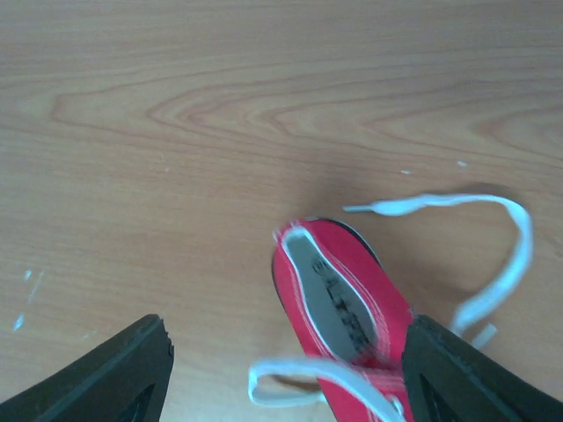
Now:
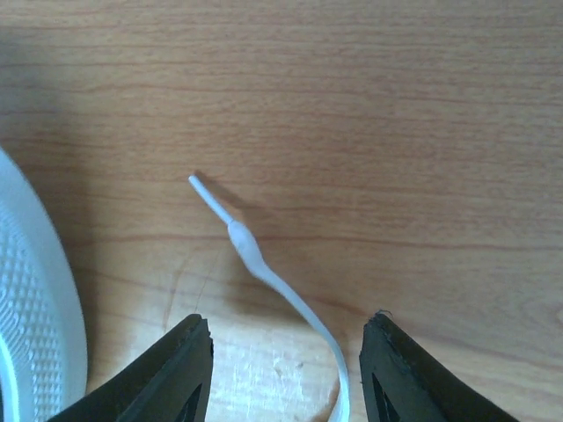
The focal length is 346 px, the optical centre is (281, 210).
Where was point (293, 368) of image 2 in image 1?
out of view
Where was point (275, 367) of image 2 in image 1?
out of view
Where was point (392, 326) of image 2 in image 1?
on the gripper
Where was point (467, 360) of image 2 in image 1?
out of view
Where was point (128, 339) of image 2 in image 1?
out of view
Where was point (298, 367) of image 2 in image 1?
out of view
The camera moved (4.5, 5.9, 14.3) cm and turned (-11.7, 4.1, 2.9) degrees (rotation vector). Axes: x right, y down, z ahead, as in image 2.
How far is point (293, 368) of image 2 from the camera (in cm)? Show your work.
Match in image 1: out of view, so can't triangulate
Depth by eye ~ 11.1 cm
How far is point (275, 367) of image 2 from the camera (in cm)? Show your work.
Match in image 1: out of view, so can't triangulate
Depth by eye ~ 11.1 cm
